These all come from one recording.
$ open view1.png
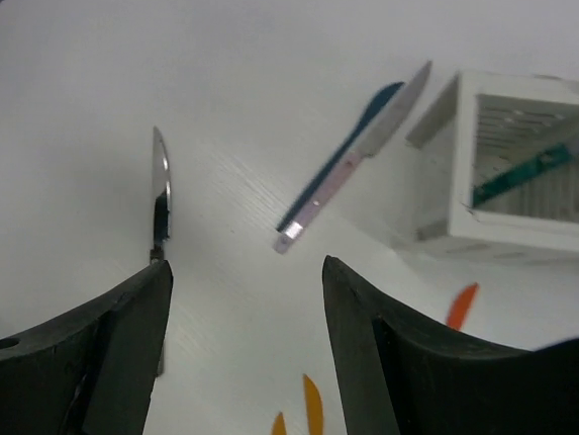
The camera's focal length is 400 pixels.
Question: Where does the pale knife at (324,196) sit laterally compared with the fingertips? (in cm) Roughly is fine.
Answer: 7 cm to the right

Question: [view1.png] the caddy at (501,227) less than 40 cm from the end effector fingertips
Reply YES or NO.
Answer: YES

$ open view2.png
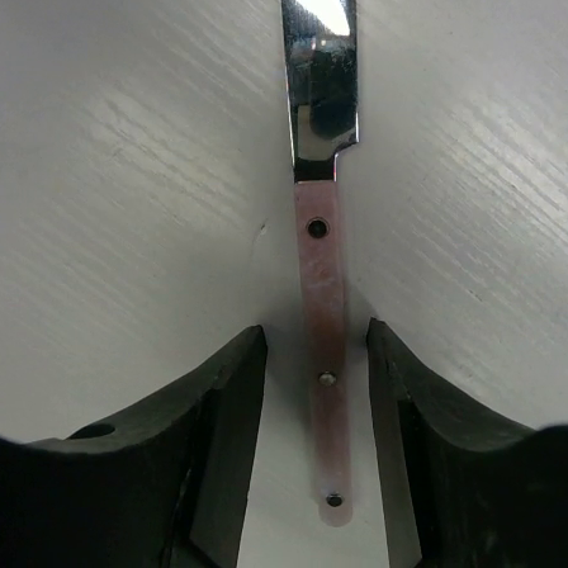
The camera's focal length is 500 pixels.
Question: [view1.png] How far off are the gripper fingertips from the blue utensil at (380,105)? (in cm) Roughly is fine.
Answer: 29 cm

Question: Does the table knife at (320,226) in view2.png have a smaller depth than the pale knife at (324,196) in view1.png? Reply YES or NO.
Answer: YES

